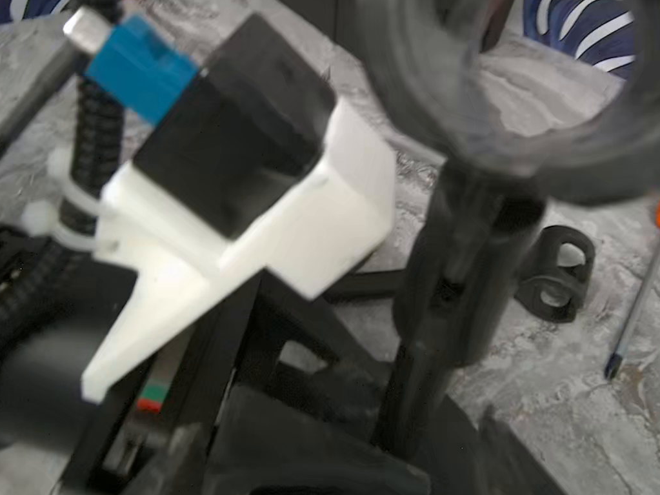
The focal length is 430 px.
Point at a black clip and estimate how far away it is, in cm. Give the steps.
Position in the image: (547, 284)
Edges: (544, 319), (565, 226)
Span in the image = sqrt((565 - 544)**2 + (319 - 226)**2) = 95 px
Real span ~ 5.6 cm
Depth = focal length * real span / span in the image = 430 * 5.6 / 95 = 25.3 cm
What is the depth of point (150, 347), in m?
0.119
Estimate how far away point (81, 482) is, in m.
0.118
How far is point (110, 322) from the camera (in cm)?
13.5
